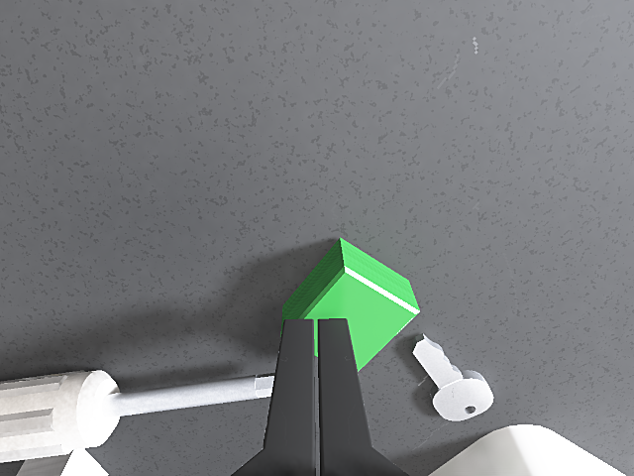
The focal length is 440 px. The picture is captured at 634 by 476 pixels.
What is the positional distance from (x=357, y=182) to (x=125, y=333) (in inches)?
3.35

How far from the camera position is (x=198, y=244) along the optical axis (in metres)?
0.120

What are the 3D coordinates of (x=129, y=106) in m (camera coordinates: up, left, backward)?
(0.031, 0.044, -0.102)

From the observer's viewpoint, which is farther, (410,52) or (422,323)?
(422,323)

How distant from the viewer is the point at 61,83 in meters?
0.099

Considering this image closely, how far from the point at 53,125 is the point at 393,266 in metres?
0.094

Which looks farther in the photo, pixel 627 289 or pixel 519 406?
pixel 519 406

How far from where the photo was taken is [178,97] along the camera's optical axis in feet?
0.332

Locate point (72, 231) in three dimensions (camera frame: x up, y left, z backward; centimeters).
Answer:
(0.2, 6.6, -11.7)

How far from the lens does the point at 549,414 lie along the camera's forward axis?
0.522 ft

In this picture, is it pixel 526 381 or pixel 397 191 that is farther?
pixel 526 381

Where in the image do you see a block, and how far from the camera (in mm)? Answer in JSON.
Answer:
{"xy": [355, 298], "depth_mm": 111}

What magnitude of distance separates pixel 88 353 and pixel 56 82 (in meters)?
0.083

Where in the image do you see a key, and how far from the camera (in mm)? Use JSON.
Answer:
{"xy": [452, 383], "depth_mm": 145}

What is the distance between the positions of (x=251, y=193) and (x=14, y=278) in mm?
73

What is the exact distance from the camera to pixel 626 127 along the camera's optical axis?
0.354 feet

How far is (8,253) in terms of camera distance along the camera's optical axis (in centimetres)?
12.0

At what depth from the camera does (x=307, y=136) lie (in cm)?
10.7

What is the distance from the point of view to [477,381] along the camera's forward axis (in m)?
0.145

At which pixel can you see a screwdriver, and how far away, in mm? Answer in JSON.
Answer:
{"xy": [95, 407], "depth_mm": 127}
